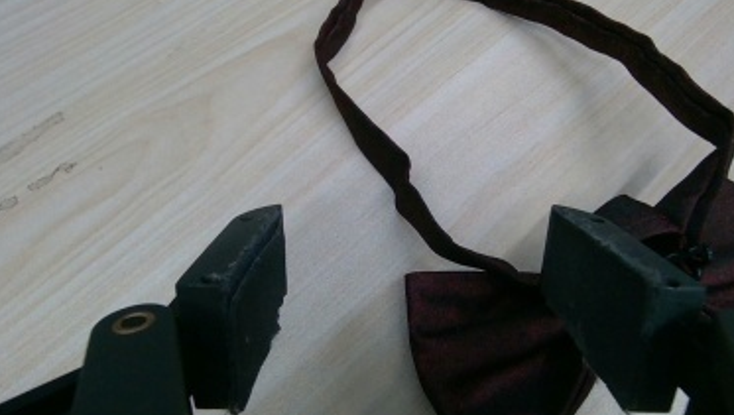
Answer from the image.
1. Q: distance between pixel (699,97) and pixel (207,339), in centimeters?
14.4 cm
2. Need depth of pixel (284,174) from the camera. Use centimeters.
15.8 cm
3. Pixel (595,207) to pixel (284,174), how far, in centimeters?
11.0 cm
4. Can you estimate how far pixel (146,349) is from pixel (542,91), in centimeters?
15.8 cm
